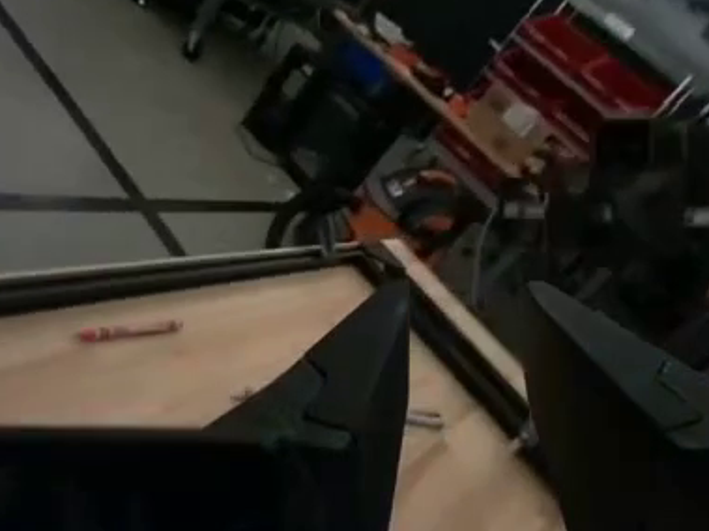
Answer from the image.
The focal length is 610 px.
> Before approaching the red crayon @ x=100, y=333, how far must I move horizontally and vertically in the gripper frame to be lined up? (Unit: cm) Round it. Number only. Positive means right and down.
(-25, 19)
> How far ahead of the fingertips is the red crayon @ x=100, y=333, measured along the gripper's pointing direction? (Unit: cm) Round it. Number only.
30
